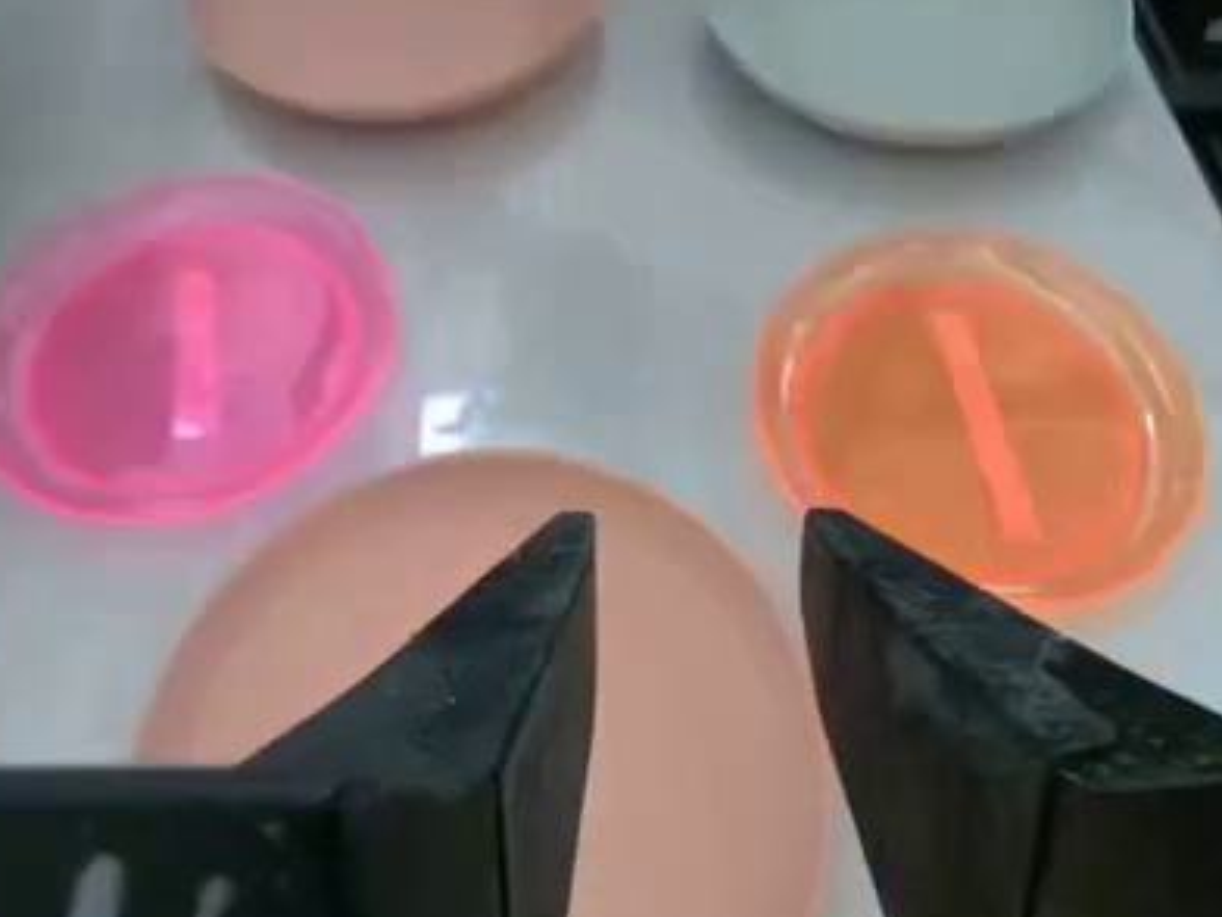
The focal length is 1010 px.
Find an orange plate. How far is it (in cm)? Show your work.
Pixel: (974, 391)
Opposite edges: (777, 309), (1202, 504)
Apparent size = √((1202 - 777)² + (504 - 309)²) = 468 px
Actual size ≈ 15.8 cm
Depth = focal length × actual size / apparent size = 1010 × 15.8 / 468 = 34.1 cm
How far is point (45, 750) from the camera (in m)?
0.302
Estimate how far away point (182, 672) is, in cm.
29.4
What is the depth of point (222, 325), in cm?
38.8
